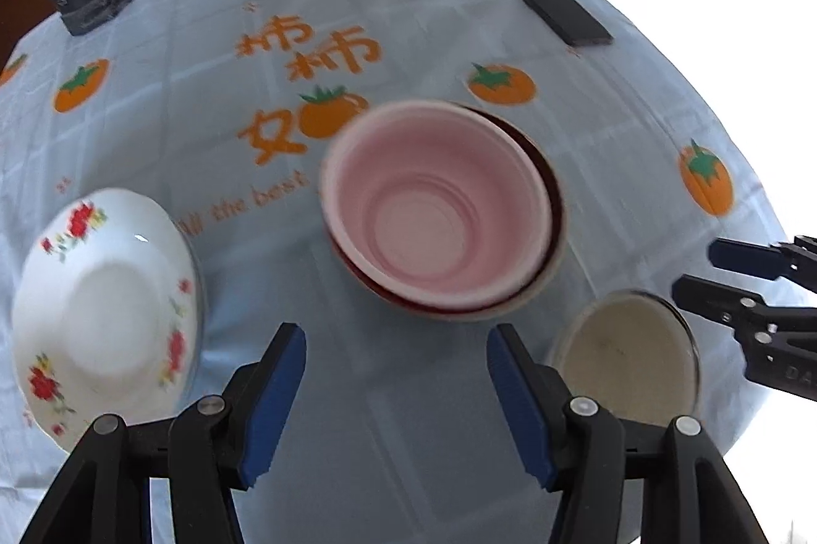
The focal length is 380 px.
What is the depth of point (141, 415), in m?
0.165
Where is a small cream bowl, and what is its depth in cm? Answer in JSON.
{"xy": [625, 357], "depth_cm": 20.6}
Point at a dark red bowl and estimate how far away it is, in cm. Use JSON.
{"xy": [550, 178], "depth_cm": 19.7}
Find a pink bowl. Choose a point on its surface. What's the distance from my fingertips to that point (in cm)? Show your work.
Where the fingertips would meet: at (393, 331), depth ≈ 13.1 cm
Pink bowl: at (439, 202), depth ≈ 23.6 cm
Forward = object depth - fingertip depth = 23.6 - 13.1 = 10.5 cm
Right of the fingertips ≈ 2.9 cm
Down from the fingertips ≈ -5.3 cm
Total distance = √(forward² + right² + down²) = √(10.5² + 2.9² + (-5.3)²) = 12.1 cm
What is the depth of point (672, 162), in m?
0.282
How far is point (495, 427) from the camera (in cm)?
19.8
